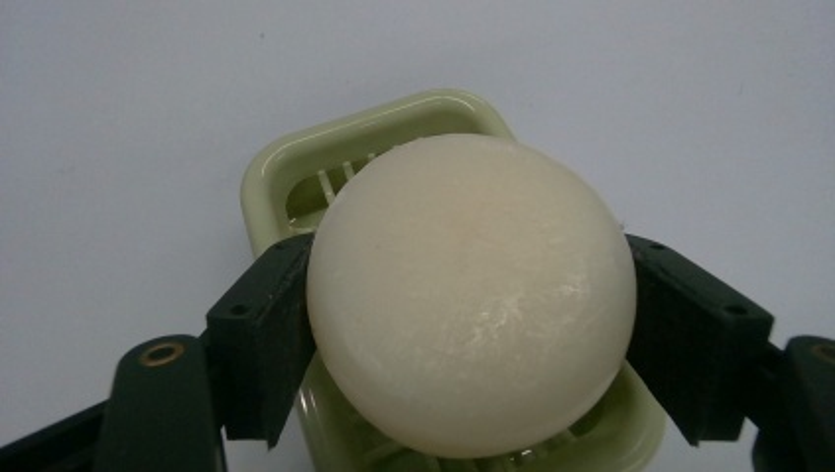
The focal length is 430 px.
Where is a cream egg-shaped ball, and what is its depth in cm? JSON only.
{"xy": [471, 270], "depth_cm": 7.2}
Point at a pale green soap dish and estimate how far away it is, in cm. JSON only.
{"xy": [300, 172], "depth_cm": 13.7}
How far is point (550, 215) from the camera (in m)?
0.08
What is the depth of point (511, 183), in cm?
8.0
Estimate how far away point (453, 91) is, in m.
0.14
